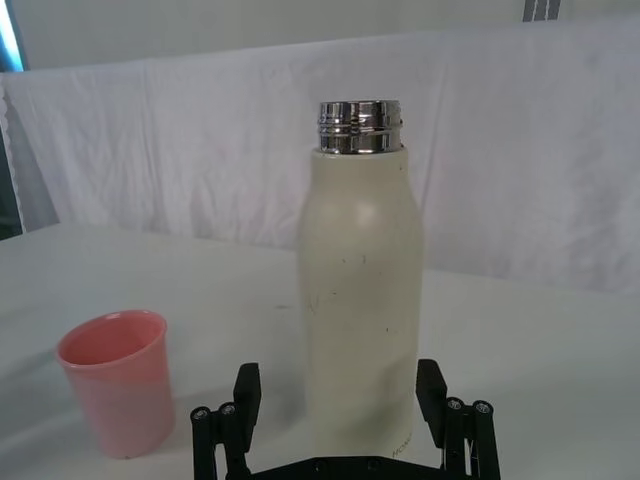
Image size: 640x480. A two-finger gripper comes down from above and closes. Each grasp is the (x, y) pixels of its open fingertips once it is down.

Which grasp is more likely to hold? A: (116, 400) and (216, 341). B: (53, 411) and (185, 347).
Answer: B

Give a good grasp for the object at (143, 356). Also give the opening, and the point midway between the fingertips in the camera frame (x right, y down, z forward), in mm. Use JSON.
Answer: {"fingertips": [[46, 392], [185, 346]], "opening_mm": 89, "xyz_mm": [-141, 85, 273]}

